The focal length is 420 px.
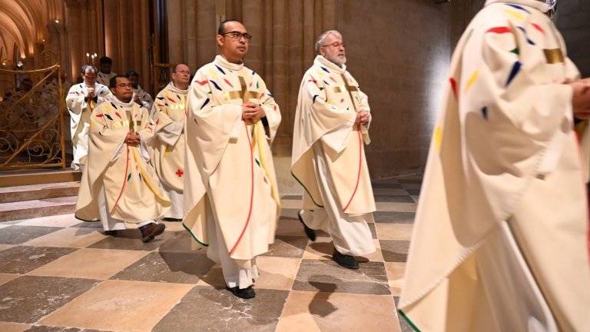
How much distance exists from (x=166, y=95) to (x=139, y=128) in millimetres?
892

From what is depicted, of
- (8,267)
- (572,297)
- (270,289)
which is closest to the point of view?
(572,297)

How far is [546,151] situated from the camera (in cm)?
121

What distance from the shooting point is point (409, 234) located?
445 centimetres

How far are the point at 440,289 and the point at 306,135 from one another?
2.28m

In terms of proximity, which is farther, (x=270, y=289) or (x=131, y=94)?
(x=131, y=94)

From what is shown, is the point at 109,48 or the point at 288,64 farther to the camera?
the point at 109,48

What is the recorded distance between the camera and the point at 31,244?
424 centimetres

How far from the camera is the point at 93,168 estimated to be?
14.6ft

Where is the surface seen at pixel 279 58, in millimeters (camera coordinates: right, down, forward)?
(-262, -1785, 7043)

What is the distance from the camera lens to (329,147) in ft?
11.2

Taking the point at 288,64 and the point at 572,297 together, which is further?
the point at 288,64

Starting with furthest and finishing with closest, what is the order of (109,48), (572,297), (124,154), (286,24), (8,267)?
(109,48), (286,24), (124,154), (8,267), (572,297)

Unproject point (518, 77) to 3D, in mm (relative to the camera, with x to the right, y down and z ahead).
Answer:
(654, -259, 1234)

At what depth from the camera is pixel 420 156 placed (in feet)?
33.0

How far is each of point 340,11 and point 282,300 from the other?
6.33m

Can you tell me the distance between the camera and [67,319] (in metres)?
2.52

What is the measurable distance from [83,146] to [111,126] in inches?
103

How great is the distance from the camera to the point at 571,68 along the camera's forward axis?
1.46 m

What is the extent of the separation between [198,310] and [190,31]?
5.45 meters

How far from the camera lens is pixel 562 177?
1220mm

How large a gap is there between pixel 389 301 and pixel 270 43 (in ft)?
17.6

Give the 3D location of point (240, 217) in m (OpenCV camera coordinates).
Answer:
(-0.36, 0.34, 2.74)
